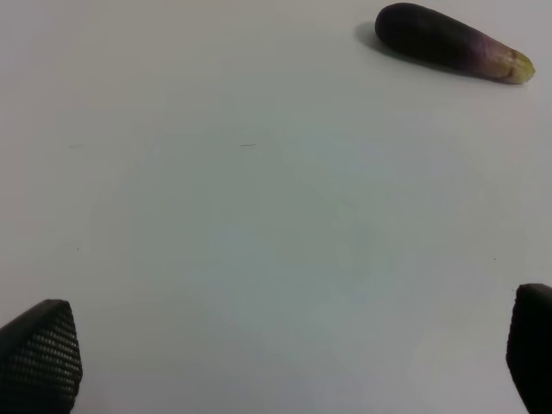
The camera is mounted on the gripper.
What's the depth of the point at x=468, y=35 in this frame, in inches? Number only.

19.2

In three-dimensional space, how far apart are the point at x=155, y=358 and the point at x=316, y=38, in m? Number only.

0.350

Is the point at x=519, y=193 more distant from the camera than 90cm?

No

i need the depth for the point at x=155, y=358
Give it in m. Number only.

0.351

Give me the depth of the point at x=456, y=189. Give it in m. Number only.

0.443

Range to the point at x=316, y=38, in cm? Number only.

53.6

